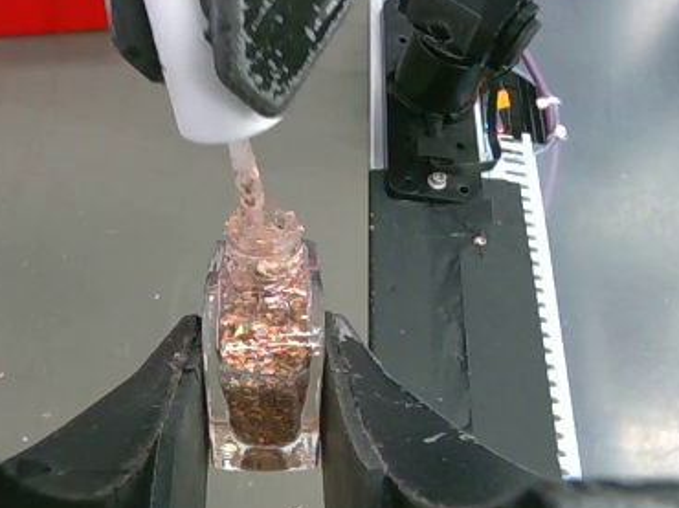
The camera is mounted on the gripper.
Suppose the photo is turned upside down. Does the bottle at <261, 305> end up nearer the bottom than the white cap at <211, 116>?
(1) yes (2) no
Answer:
2
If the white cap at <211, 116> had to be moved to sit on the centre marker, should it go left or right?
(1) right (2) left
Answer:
1
